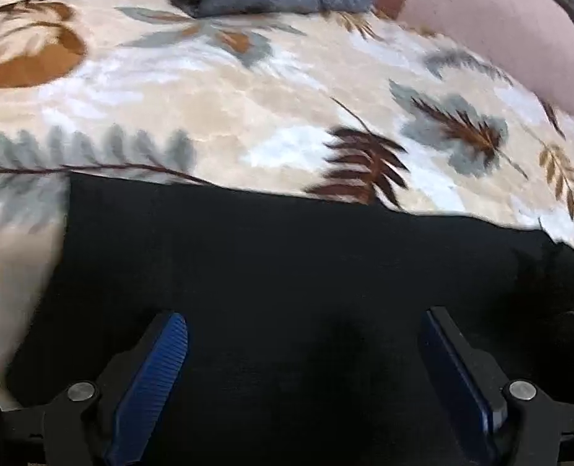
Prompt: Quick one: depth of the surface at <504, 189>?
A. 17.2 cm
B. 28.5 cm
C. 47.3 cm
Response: B.

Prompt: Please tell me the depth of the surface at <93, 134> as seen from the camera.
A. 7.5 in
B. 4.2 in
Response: A.

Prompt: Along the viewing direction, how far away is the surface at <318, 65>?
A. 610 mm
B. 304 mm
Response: B.

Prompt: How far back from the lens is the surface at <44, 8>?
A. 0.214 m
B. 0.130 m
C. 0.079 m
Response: A.

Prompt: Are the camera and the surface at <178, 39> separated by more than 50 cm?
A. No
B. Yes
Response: A.

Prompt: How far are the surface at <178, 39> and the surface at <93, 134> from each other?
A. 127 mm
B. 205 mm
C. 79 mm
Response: A.

